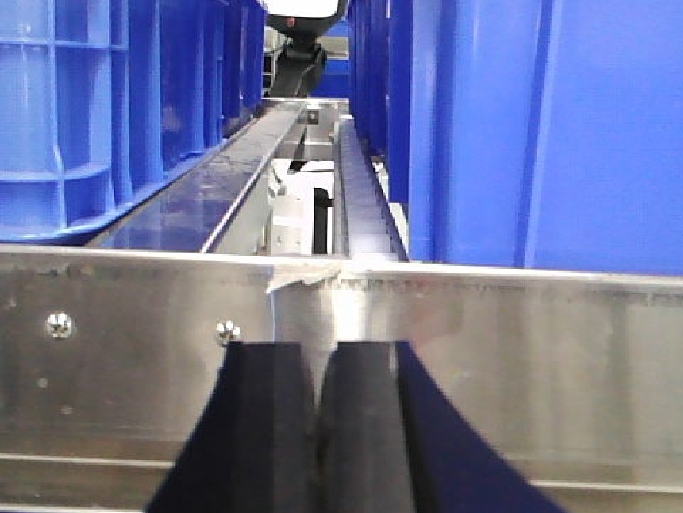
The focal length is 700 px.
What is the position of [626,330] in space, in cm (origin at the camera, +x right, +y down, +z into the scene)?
(9.4, 2.4, 23.7)

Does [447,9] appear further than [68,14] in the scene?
No

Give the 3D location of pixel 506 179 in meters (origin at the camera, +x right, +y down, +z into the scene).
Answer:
(0.059, -0.028, 0.252)

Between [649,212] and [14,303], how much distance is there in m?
0.220

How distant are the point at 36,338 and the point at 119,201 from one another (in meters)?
0.123

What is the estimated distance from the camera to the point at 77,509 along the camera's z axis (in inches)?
10.41

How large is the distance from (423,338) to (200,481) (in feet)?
0.523

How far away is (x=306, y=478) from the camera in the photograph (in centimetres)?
8.4

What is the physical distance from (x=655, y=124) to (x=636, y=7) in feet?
0.131

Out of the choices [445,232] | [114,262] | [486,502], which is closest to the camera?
[486,502]

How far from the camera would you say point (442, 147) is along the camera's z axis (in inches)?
9.91

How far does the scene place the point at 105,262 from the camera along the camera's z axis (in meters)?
0.227

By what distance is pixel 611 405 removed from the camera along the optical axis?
9.65 inches

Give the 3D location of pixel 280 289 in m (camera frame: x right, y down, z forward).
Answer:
(-0.020, 0.011, 0.231)

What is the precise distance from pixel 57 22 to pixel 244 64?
1.815 ft

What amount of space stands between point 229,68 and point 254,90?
249mm

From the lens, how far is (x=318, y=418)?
0.311ft

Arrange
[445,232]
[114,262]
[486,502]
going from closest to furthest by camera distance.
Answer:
[486,502]
[114,262]
[445,232]

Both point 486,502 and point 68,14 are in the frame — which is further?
point 68,14

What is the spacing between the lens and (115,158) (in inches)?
13.10

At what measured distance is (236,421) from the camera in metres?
0.093

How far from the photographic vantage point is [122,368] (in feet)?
0.776
